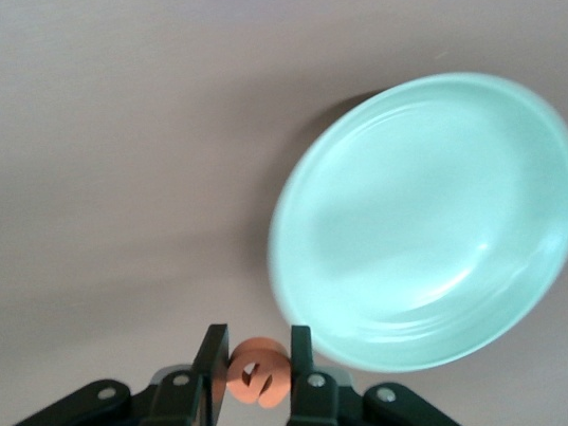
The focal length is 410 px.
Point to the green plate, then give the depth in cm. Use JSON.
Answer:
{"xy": [428, 221], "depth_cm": 27.0}

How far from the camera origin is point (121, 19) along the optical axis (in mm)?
205

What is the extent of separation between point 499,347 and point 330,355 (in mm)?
152

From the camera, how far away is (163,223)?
0.818 ft

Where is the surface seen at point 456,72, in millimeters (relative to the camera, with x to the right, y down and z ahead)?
(103, -84, 239)

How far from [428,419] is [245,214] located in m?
0.172

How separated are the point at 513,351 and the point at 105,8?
1.225 feet

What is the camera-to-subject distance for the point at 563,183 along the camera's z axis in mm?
256

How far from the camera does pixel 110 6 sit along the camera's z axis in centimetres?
20.3

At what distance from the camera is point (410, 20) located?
225mm

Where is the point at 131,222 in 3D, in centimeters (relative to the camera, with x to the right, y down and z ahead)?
(-9.1, 0.6, 24.6)

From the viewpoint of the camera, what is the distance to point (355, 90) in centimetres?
23.5

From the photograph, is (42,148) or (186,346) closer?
(42,148)

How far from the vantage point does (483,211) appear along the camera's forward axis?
0.893ft

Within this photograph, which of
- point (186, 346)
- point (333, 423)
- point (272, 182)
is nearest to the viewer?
point (333, 423)

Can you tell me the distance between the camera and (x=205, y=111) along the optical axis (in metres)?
0.228

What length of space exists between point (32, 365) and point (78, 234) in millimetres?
103

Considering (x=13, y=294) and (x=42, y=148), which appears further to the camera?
(x=13, y=294)
